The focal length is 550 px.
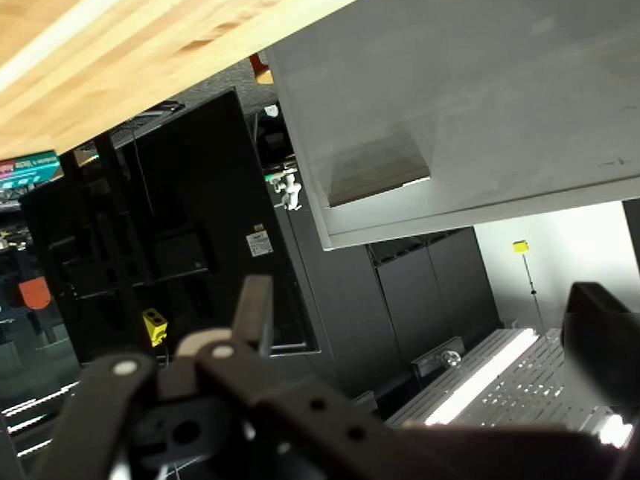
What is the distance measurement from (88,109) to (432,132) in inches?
34.31

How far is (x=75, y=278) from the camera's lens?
7.497 feet

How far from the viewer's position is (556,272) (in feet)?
22.04

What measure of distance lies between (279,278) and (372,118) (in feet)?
1.86

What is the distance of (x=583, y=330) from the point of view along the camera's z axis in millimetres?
151

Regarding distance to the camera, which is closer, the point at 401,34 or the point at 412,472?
the point at 412,472

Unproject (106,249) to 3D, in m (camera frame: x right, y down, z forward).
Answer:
(-0.800, 0.036, 2.052)

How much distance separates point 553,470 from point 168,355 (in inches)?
81.86

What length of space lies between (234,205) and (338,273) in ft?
15.52

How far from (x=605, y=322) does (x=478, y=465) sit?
0.241 ft

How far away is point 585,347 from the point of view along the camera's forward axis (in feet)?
0.49

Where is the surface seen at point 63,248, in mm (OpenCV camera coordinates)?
(-1072, 38, 2289)

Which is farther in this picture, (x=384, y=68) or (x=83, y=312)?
(x=83, y=312)

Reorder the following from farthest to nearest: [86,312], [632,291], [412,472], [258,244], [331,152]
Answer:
[632,291] > [86,312] > [258,244] > [331,152] > [412,472]

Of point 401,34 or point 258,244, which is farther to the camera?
point 258,244

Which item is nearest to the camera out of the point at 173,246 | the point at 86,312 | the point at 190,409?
the point at 190,409

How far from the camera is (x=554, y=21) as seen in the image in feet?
3.60

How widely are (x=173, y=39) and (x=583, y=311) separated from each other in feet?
1.52

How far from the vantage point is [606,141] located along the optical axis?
1085 mm

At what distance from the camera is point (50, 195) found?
2251 millimetres

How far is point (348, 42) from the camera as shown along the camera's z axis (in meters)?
1.44

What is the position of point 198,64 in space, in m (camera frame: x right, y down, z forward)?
(-0.136, -0.196, 0.612)

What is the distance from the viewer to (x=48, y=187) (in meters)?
2.25
